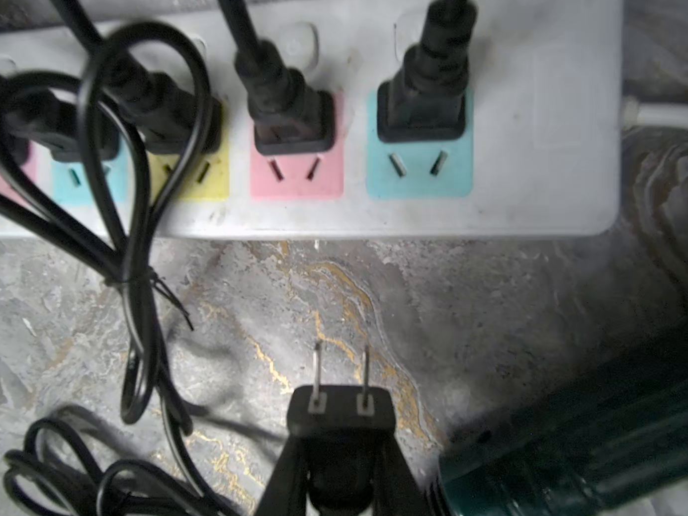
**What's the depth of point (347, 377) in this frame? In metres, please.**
0.147 metres

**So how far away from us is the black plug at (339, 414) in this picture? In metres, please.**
0.082 metres

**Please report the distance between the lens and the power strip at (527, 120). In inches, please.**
4.1 inches

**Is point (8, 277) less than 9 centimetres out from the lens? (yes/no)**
no

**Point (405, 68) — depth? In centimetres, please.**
8.7 centimetres

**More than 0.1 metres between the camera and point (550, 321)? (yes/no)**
yes

